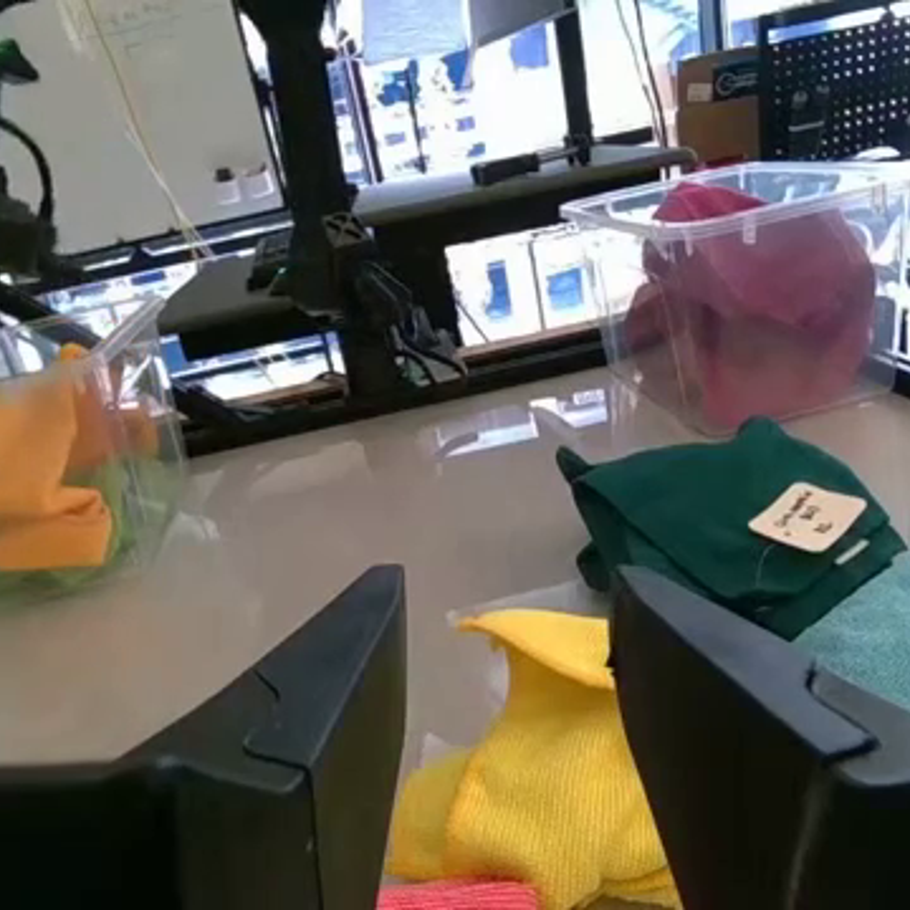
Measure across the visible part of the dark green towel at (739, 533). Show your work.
Actual size ≈ 14.1 cm
Edges: (580, 557), (883, 513)
Apparent size = √((883 − 580)² + (557 − 513)²) = 306 px
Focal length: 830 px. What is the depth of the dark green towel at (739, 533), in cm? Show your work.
Distance from the camera = focal length × actual size ÷ apparent size = 830 × 14.1 ÷ 306 = 38.2 cm
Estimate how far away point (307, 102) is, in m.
0.65
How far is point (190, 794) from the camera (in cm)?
3.8
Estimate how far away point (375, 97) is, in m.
3.50
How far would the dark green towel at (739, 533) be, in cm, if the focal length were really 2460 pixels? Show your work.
Distance from the camera = focal length × actual size ÷ apparent size = 2460 × 14.1 ÷ 306 = 113.4 cm
